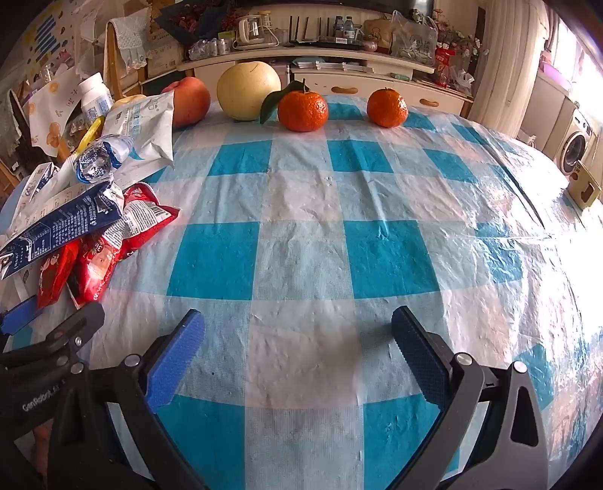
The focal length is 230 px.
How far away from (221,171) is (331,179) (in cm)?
9.7

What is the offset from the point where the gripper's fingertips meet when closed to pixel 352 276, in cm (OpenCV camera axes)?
(3.0, -1.9, 0.1)

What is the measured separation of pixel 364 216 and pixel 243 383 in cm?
12.9

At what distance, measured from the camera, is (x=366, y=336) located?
0.109 meters

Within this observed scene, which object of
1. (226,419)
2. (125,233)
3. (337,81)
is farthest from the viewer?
(337,81)

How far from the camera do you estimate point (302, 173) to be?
7.30 inches

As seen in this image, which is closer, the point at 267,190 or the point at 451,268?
the point at 451,268

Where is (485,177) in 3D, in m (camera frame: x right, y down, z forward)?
(0.221, -0.081, 0.196)

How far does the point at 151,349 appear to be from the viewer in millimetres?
71

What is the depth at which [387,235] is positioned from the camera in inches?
5.78

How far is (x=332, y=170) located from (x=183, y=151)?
0.166 metres

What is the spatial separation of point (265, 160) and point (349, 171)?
7.6 cm

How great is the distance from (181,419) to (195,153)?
0.771ft

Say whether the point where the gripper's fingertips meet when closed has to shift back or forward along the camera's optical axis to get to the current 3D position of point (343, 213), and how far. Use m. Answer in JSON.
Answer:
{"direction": "forward", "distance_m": 0.030}

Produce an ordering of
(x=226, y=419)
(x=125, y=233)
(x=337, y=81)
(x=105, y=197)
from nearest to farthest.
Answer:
(x=226, y=419), (x=105, y=197), (x=125, y=233), (x=337, y=81)

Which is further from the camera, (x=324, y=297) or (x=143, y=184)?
(x=143, y=184)

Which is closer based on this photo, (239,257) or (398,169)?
(239,257)

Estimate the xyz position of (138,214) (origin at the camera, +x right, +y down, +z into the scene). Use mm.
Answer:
(-114, -22, 135)

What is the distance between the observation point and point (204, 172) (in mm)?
192

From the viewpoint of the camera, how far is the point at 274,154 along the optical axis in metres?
0.204

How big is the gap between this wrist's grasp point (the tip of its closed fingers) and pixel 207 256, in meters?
0.066

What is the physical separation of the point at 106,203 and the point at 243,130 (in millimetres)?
178

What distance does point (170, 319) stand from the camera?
0.373 feet

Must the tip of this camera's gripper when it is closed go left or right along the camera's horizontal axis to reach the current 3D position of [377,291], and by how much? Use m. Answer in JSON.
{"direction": "right", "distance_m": 0.044}

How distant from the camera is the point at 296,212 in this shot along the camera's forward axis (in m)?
0.160

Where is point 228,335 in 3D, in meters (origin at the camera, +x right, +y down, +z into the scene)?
(-0.036, 0.047, 0.110)

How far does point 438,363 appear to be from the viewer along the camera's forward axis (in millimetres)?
63
